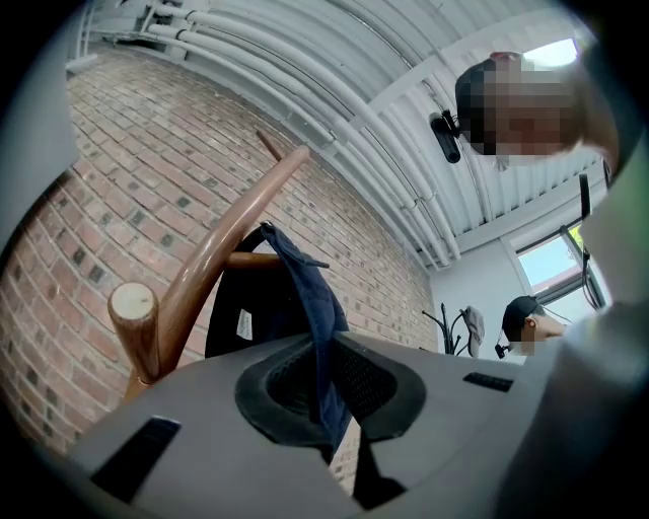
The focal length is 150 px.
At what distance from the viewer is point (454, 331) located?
1303mm

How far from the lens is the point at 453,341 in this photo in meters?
1.26

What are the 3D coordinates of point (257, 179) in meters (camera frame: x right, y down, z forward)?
(-0.263, -0.311, 0.538)

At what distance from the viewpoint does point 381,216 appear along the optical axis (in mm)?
1335

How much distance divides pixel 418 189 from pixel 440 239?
0.72 meters

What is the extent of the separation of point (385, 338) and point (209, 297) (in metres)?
0.81

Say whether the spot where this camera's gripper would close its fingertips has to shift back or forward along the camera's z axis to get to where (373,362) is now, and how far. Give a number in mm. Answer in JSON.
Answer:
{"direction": "back", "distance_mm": 45}

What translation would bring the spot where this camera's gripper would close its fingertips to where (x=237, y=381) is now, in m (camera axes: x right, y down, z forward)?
(-0.043, -0.003, -0.062)

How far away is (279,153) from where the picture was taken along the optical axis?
0.788 feet

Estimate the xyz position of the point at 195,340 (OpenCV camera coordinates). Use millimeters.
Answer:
(-291, 185, 261)

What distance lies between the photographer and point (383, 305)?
2.692ft

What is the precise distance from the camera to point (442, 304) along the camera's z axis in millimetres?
816

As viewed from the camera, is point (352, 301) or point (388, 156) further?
point (388, 156)

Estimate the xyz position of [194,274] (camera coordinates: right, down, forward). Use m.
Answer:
(-0.099, 0.012, 0.096)

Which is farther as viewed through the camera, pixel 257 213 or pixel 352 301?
pixel 352 301

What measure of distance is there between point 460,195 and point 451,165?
0.39 meters

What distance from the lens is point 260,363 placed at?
64 millimetres

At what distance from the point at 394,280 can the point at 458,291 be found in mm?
1232

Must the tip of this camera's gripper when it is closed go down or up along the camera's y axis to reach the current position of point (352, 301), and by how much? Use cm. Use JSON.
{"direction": "down", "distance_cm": 13.7}

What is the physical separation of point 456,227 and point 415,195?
111.6 centimetres

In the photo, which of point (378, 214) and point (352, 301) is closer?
point (352, 301)

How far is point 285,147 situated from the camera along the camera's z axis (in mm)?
751

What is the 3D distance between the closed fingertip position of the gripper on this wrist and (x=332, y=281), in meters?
0.51

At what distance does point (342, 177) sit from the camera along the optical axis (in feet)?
3.57

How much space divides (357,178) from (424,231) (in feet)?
2.65

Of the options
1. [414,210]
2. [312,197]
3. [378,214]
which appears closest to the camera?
[312,197]

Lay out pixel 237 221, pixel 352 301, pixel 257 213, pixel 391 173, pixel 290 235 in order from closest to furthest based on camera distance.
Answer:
pixel 237 221 < pixel 257 213 < pixel 290 235 < pixel 352 301 < pixel 391 173
